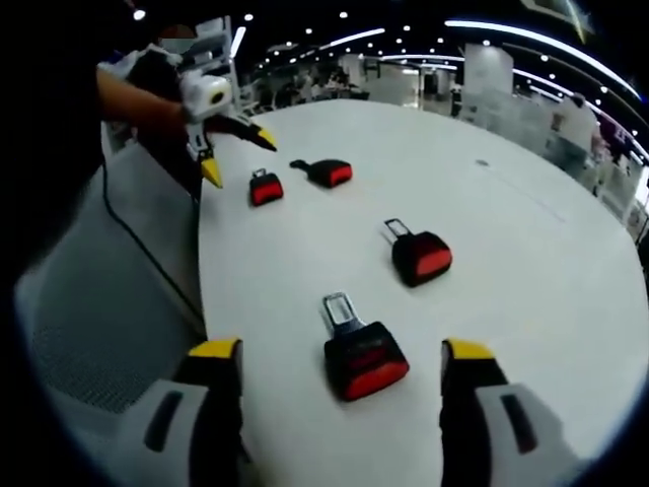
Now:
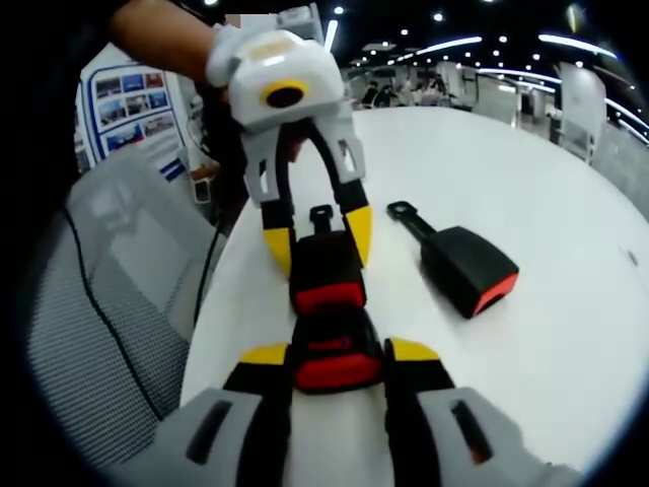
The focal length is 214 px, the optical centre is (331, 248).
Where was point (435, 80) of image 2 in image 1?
[337, 73]
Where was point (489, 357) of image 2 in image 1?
[346, 198]
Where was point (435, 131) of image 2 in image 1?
[324, 120]
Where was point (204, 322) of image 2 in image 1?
[204, 227]
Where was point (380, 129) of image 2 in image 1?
[282, 125]
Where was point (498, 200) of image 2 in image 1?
[357, 150]
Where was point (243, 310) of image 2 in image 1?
[226, 214]
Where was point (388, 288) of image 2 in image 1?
[294, 188]
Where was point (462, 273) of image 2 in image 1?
[322, 170]
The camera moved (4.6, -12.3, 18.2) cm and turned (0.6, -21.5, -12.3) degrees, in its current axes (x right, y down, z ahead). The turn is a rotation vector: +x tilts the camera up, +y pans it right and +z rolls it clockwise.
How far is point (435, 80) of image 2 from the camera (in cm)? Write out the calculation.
In image 1: (337, 73)
Lens distortion: too large to triangulate
Estimated depth ≈ 356.3 cm
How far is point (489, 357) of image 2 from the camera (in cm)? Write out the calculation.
In image 1: (346, 198)
Lens distortion: too large to triangulate
Estimated depth ≈ 9.7 cm
